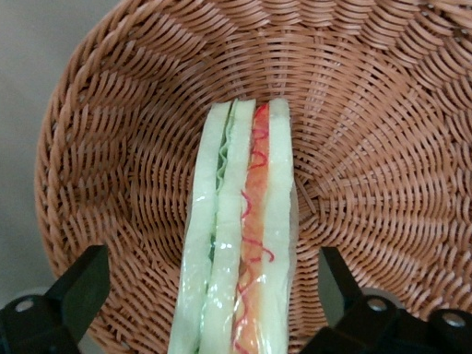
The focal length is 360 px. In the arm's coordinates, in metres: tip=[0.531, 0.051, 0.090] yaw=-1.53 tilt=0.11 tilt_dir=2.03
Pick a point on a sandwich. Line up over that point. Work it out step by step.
Sandwich: pixel (241, 234)
Where the gripper would land: (216, 252)
Error right in the picture ≈ 0.011 m
Error up in the picture ≈ 0.007 m
Picture right, in the arm's axes = (cos(yaw), sin(yaw)) = (cos(-1.53), sin(-1.53)) = (0.041, -0.999)
Picture up, in the arm's axes = (-sin(yaw), cos(yaw)) = (0.999, 0.041)
Move = error right · picture right + error up · picture up = 0.011 · (0.041, -0.999) + 0.007 · (0.999, 0.041) = (0.007, -0.011) m
New position = tip + move = (0.531, 0.051) + (0.007, -0.011) = (0.538, 0.040) m
Length of the move = √(0.007² + (-0.011)²) = 0.013 m
Lined up before moving (within 0.02 m)? 0.013 < 0.02, so yes
